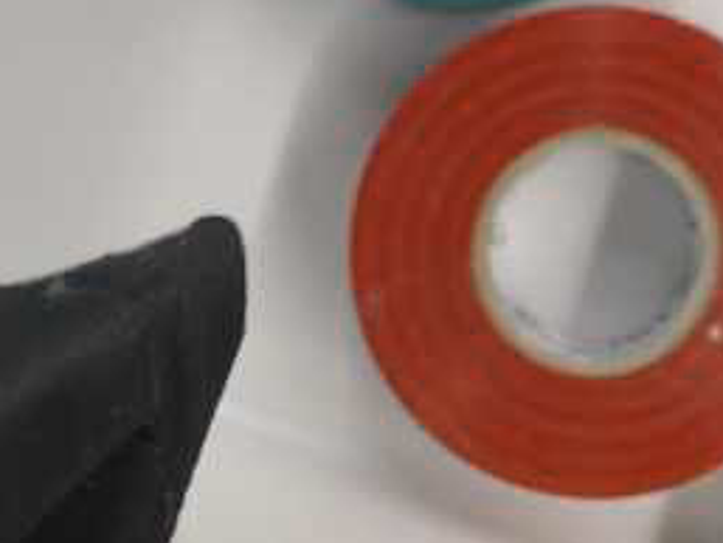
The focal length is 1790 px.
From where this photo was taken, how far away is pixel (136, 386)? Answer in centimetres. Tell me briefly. The estimated depth of pixel (136, 386) from the camera is 13.8cm.
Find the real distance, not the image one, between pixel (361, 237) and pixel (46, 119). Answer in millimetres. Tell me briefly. Between pixel (361, 237) and pixel (46, 119), the distance is 59mm.
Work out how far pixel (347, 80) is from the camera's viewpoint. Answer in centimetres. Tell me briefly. Pixel (347, 80) lies at roughly 29.2cm from the camera.
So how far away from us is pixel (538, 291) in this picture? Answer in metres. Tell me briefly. The range from the camera to pixel (538, 291) is 0.291m.
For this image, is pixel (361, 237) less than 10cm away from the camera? No
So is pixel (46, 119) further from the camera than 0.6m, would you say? No
